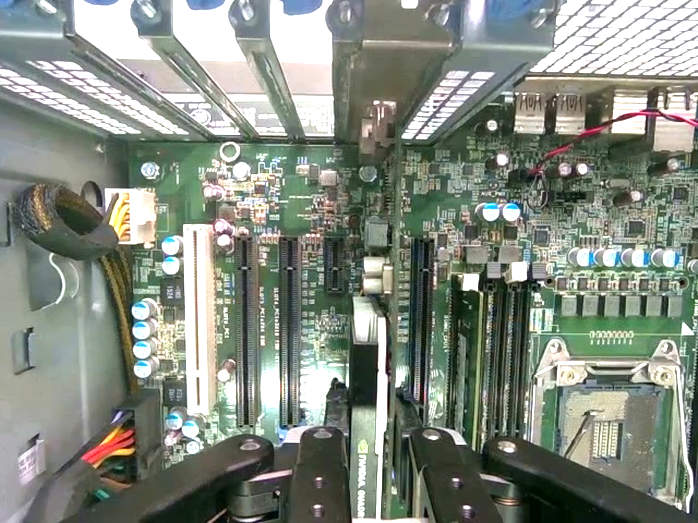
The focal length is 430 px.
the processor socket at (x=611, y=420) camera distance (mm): 211
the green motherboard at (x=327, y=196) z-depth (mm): 200
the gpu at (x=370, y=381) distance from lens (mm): 131
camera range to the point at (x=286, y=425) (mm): 206
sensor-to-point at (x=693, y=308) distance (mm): 209
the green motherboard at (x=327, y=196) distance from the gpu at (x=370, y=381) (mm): 98
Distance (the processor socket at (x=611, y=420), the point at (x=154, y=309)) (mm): 228
